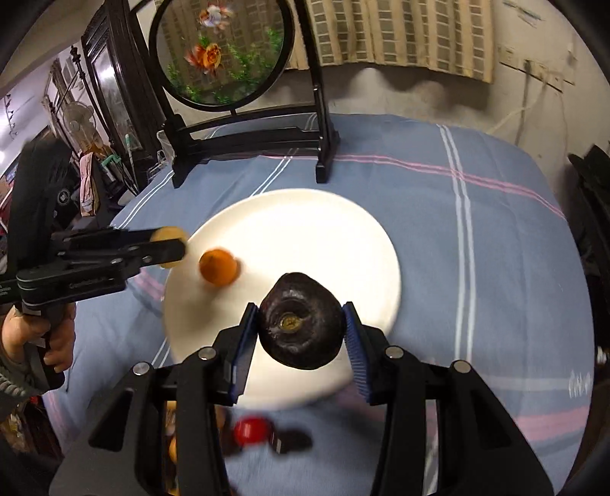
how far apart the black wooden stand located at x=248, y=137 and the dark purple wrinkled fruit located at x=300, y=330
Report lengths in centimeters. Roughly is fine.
42
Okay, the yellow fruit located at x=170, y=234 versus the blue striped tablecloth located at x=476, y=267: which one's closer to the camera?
yellow fruit
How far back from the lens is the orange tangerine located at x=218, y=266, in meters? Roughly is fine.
0.25
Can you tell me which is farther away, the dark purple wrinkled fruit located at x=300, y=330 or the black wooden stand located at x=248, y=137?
black wooden stand
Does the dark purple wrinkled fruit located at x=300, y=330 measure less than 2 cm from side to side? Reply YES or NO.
NO
